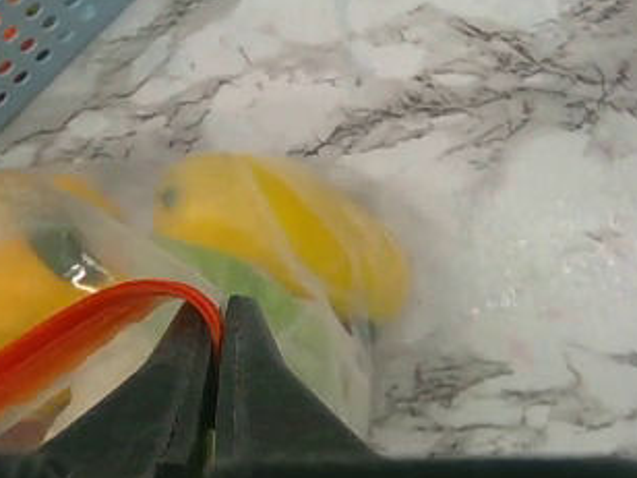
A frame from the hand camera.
Query: Depth estimate for the spot at pixel [575, 181], please. [inches] Just the number.
Result: 13.8
Query: Find the distance between the spot at pixel [160, 98] and the spot at pixel [575, 181]. [inches] Just the number.
Result: 7.6
Query: Has the spot at pixel [631, 356] got more than 30 in of space between it and the camera?
Result: no
Query: Estimate the distance between the camera and the spot at pixel [360, 104]. [inches] Just the number.
Result: 14.6
Query: distance between the spot at pixel [425, 348] and the spot at pixel [360, 104] in inches? Just the number.
Result: 4.4
